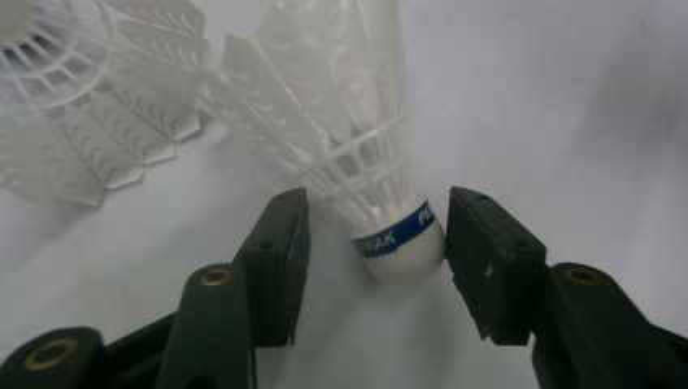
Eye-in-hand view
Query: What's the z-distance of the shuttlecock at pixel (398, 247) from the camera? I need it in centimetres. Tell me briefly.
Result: 8.5 centimeters, roughly.
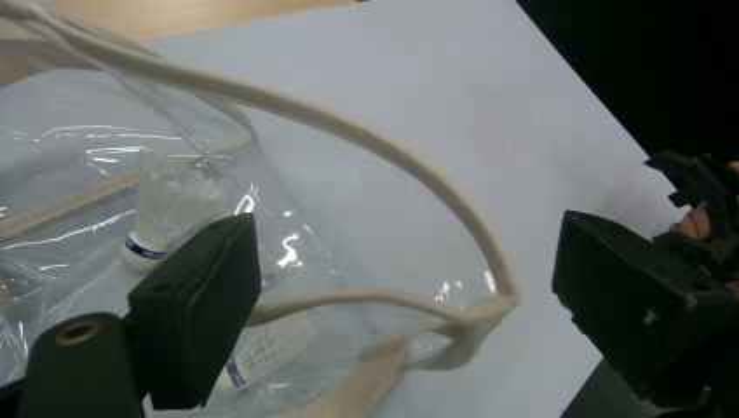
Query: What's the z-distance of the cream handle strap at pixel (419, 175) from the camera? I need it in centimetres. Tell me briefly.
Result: 14.3 centimeters, roughly.
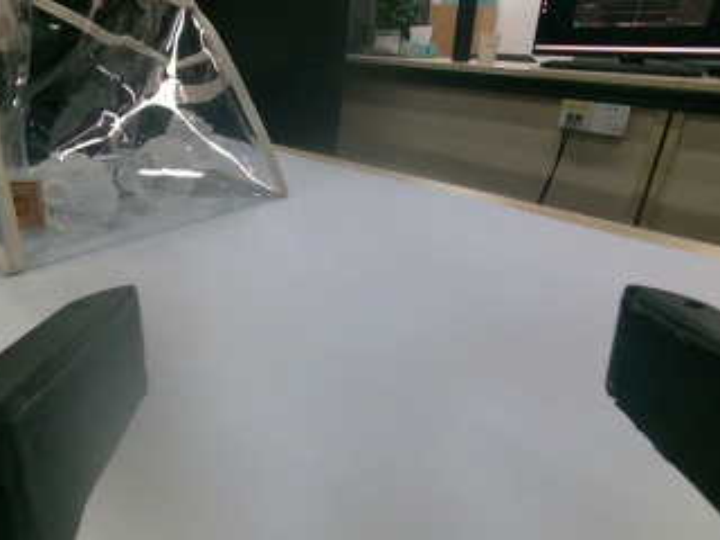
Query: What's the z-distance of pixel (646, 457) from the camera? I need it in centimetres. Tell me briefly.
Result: 19.8 centimeters, roughly.
